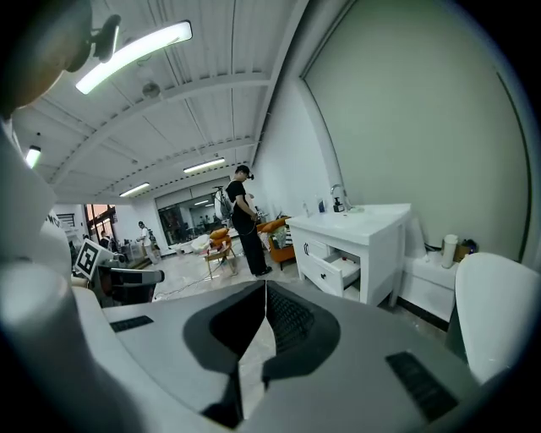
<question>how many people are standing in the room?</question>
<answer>There is one person standing.</answer>
<question>How far is it from the drawer at [336, 272] over to the point at [163, 205]? Reply in plain English.</question>
<answer>The real-world distance between the drawer at [336, 272] and the point at [163, 205] is approximately 5.21 m.</answer>
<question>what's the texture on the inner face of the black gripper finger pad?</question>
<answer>ridged, grid-like texture</answer>
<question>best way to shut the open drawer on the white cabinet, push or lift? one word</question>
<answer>Push</answer>
<question>Which is nearer in depth, the point at [326, 109] or the drawer at [336, 272]? Reply in plain English.</question>
<answer>Of the point at [326, 109] and the drawer at [336, 272], nearest the camera position is the drawer at [336, 272].</answer>
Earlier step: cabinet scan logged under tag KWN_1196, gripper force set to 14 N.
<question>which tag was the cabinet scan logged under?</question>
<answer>KWN_1196</answer>
